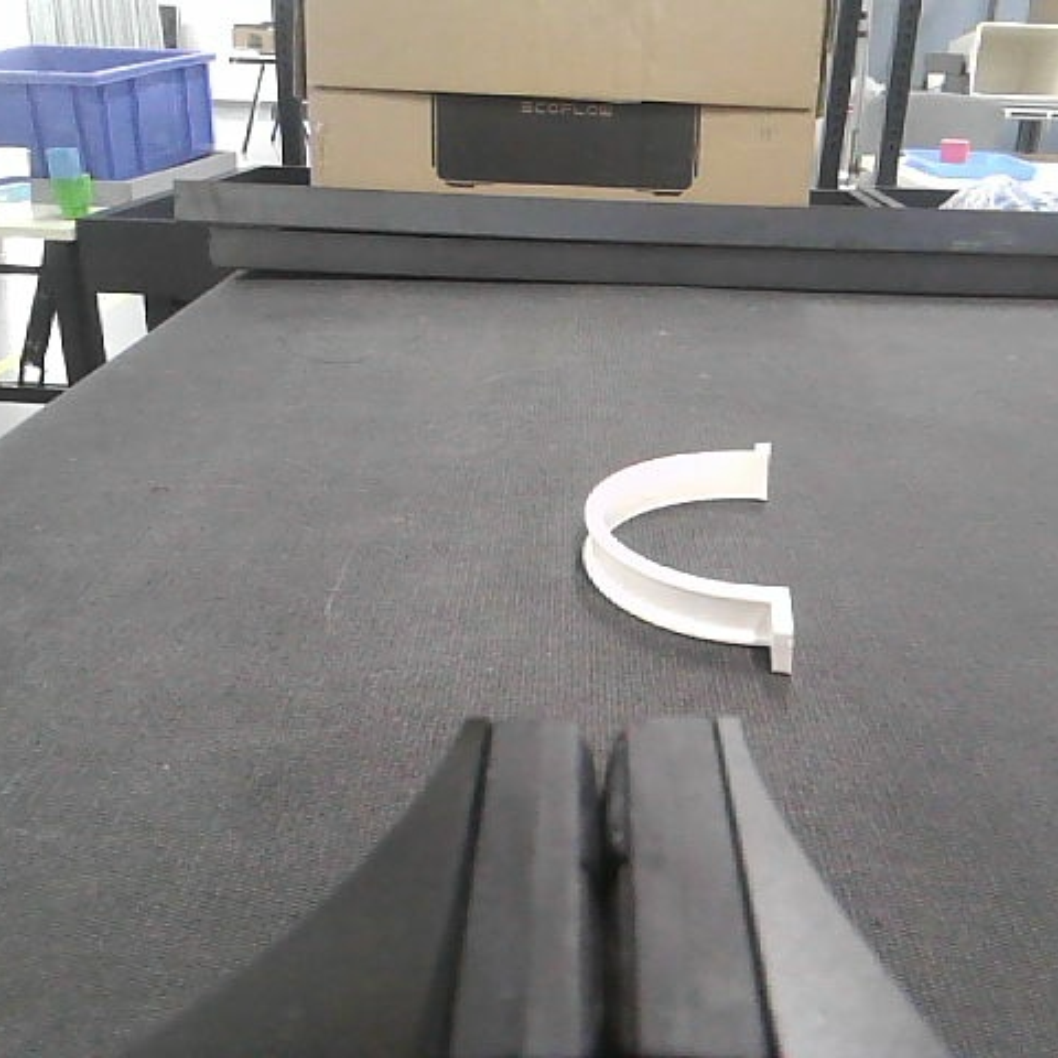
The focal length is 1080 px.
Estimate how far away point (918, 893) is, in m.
0.327
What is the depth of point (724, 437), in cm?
67.8
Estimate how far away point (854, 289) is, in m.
1.051
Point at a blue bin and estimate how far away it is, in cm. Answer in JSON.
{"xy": [56, 106], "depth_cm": 150.7}
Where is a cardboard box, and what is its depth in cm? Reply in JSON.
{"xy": [565, 49], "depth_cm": 99.4}
